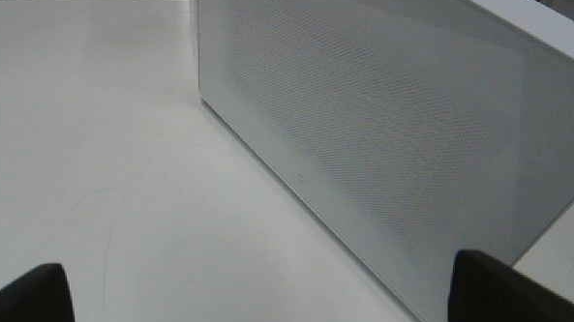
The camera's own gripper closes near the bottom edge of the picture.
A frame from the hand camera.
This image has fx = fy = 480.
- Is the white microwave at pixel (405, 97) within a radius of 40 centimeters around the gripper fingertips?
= yes
